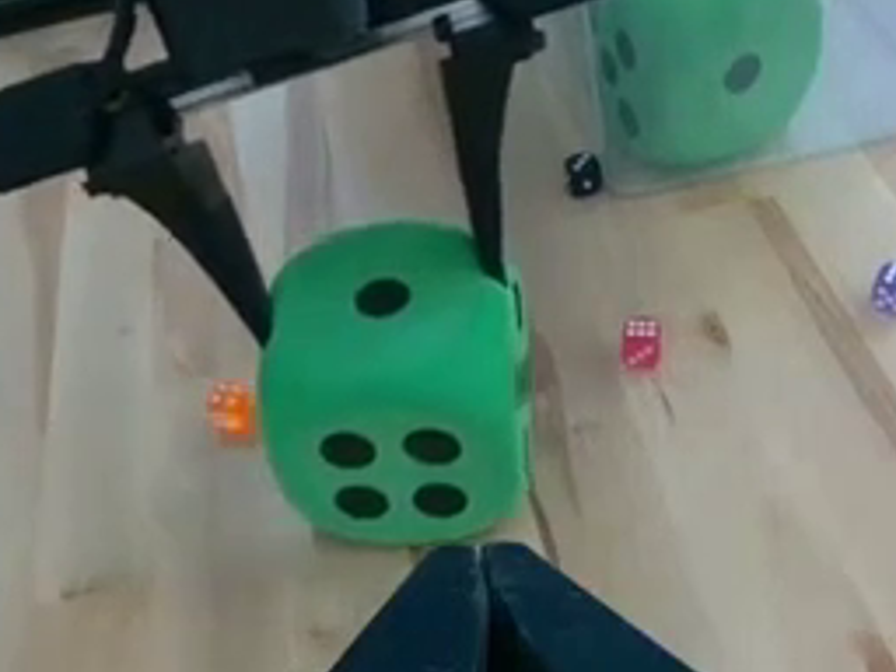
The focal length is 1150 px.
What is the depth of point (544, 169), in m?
0.508
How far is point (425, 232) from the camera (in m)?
0.366
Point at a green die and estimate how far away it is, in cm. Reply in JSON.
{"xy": [393, 390], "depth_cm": 33.0}
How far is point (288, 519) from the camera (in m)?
0.400
